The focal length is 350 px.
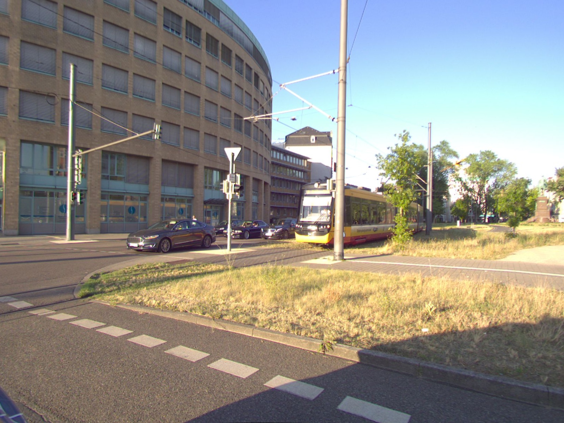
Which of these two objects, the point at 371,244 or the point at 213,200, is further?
the point at 213,200

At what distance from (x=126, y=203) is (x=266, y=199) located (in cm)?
2915

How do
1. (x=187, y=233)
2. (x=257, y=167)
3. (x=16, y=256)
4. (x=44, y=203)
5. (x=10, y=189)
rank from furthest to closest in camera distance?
(x=257, y=167), (x=44, y=203), (x=10, y=189), (x=187, y=233), (x=16, y=256)

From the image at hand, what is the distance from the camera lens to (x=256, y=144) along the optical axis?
162 ft

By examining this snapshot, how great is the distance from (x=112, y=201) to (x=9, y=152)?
26.2 ft

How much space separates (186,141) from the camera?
35302 millimetres

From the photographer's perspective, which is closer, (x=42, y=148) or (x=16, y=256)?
(x=16, y=256)

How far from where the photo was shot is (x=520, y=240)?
26628mm

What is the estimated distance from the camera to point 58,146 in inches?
1048

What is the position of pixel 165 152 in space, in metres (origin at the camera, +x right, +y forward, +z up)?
(-11.07, 32.93, 5.44)

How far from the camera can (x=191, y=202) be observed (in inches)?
1472

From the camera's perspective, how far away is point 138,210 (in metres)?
31.6

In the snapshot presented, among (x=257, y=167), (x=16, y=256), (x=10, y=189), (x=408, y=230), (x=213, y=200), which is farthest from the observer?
(x=257, y=167)

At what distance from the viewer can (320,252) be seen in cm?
1592

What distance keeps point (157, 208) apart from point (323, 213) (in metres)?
19.6

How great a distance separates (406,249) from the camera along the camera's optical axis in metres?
15.6

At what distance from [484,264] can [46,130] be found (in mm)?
28820

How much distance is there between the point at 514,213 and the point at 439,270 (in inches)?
904

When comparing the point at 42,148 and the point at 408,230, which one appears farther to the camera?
the point at 42,148

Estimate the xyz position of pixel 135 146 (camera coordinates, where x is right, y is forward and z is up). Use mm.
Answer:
(-12967, 30440, 5575)

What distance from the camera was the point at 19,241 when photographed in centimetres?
2122

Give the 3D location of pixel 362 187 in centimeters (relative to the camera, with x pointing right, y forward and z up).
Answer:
(503, 2238, 150)

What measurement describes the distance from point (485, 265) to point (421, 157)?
6.89m
